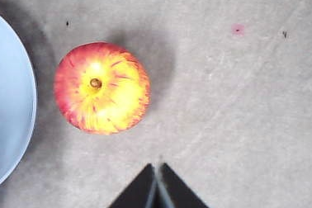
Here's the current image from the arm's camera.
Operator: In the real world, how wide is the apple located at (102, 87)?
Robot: 76 millimetres
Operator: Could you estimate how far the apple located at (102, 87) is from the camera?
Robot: 284 millimetres
